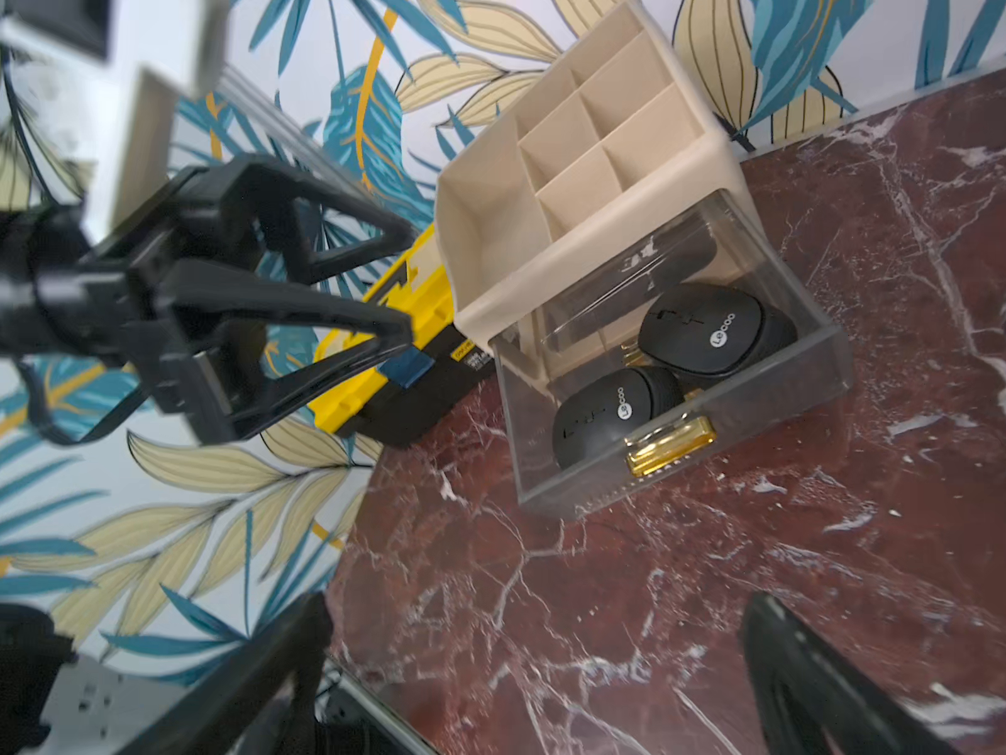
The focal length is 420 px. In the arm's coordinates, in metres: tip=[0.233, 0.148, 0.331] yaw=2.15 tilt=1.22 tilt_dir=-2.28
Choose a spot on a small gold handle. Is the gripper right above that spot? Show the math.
Small gold handle: at (694, 433)
Going straight down, the gripper lands at: (804, 694)
Gap right in the image ≈ 0.016 m (as if seen from straight overhead; perspective puts the point's pixel left of the landing spot)
Gap up in the image ≈ 0.094 m
Image right, in the arm's axes = (cos(yaw), sin(yaw)) = (cos(2.15), sin(2.15)) = (-0.547, 0.837)
Image up, in the arm's axes = (-sin(yaw), cos(yaw)) = (-0.837, -0.547)
Move = gap right × image right + gap up × image up = 0.016 × (-0.547, 0.837) + 0.094 × (-0.837, -0.547) = (-0.087, -0.038) m
New position = tip + move = (0.233, 0.148) + (-0.087, -0.038) = (0.146, 0.110) m
Distance to move = √((-0.087)² + (-0.038)²) = 0.095 m
Lined up (within 0.02 m)? 0.095 ≥ 0.02, so no
